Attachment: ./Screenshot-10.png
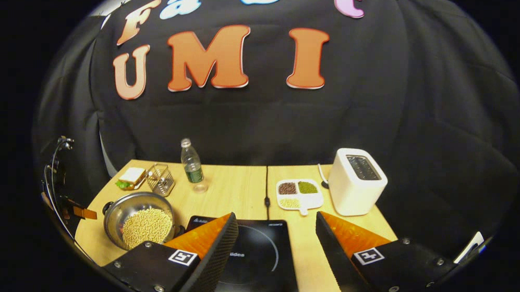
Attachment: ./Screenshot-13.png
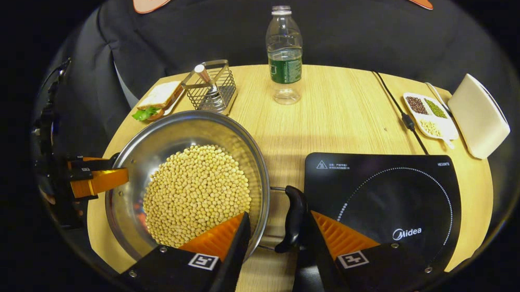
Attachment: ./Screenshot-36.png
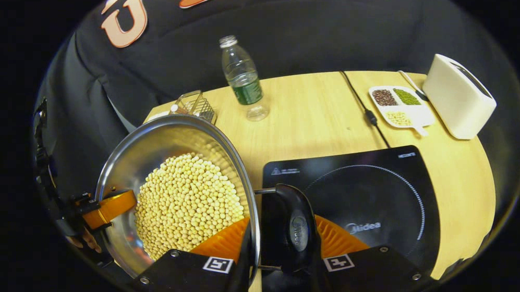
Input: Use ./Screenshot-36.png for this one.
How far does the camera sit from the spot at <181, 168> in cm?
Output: 20.6
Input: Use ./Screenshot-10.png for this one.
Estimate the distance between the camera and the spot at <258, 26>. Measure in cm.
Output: 54.2
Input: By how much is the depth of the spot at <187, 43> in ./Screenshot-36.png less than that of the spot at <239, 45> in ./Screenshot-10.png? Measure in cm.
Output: 9.9
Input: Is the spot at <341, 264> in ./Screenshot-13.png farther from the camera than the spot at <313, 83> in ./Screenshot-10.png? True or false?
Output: false
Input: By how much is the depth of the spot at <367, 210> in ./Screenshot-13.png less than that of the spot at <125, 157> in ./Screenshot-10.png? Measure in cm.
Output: 72.4
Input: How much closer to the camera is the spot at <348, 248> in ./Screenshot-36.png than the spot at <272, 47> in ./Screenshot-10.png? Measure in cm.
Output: 52.8
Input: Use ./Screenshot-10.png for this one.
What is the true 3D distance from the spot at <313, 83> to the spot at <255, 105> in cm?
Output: 28.2
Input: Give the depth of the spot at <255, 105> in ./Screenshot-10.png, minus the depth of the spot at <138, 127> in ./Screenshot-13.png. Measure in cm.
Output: 37.2
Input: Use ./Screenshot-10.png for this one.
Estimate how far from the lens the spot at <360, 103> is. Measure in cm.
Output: 71.5
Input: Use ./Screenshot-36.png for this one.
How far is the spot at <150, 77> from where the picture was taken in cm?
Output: 61.1
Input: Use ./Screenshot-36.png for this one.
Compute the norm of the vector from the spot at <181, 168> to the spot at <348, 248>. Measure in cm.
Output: 20.6
